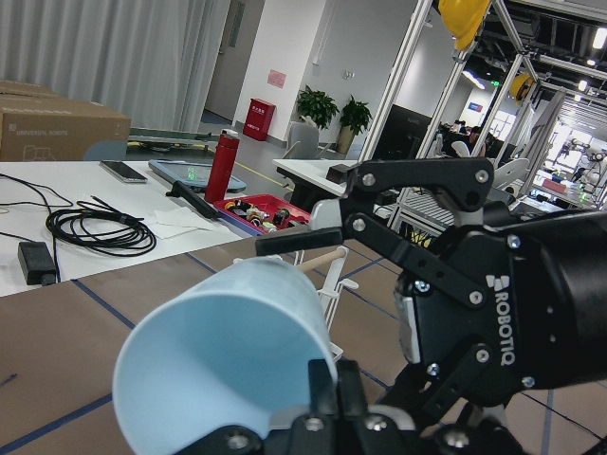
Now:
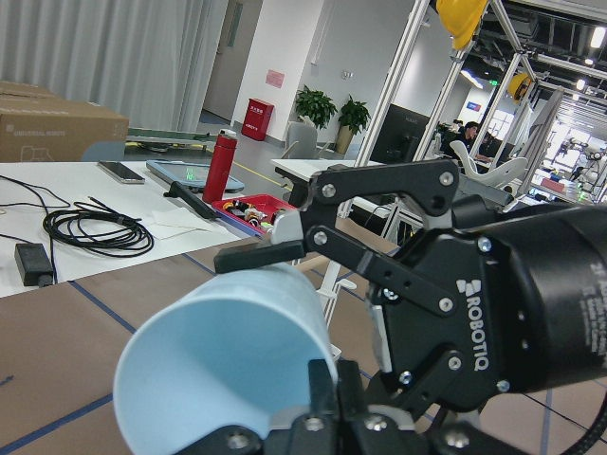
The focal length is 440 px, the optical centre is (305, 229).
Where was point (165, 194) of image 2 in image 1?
[167, 194]
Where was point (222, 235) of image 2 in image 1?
[223, 235]
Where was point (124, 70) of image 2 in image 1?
[126, 70]
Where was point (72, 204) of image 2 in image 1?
[75, 203]
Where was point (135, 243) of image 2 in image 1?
[137, 242]
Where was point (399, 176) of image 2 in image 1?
moved
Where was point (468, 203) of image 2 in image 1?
moved
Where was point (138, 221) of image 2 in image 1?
[141, 220]
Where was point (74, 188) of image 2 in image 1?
[77, 187]
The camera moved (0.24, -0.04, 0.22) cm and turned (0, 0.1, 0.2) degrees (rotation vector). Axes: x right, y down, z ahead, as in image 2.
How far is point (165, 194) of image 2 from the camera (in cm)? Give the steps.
Match in image 1: (167, 194)
Lens distortion: small
Without the rotation = (167, 194) rotated by (0, -0.1, -0.2) degrees = (166, 194)
Parallax in x = 166 - 165 = 1 px, too small to triangulate
Depth by eye ≈ 135.4 cm
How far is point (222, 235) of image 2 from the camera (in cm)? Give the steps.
Match in image 1: (223, 235)
Lens distortion: small
Without the rotation = (223, 235) rotated by (0, -0.1, -0.2) degrees = (222, 235)
Parallax in x = 222 - 222 = 0 px, too small to triangulate
Depth by eye ≈ 121.9 cm
